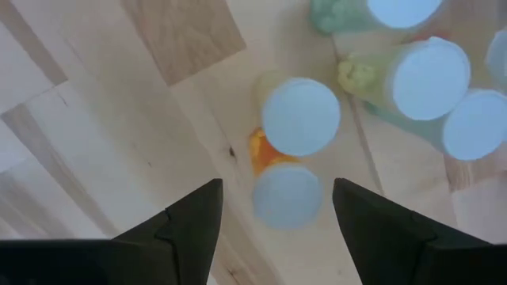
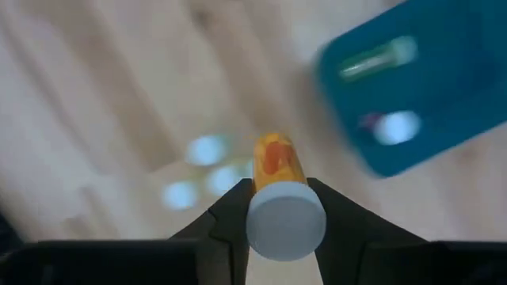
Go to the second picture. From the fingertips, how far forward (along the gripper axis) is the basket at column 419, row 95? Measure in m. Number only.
0.176
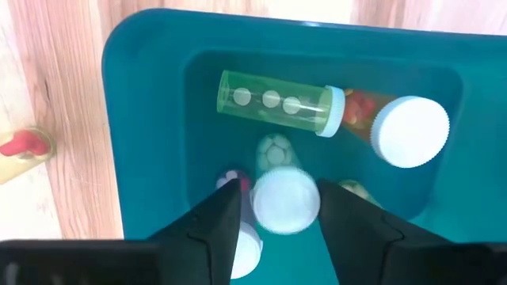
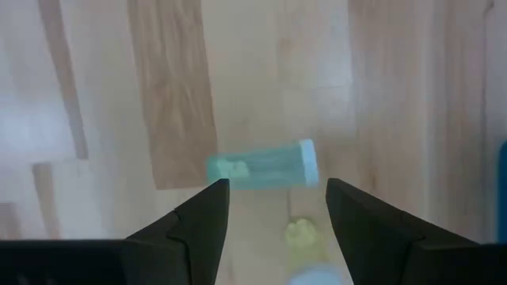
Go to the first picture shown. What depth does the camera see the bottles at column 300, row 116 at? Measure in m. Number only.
0.085
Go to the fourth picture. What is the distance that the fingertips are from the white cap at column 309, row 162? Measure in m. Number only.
0.061
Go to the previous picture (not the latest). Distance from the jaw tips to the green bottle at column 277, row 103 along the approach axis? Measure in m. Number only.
0.040
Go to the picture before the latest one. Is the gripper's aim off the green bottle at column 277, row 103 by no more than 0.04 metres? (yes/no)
yes
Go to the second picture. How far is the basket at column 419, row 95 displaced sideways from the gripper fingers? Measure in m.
right: 0.163
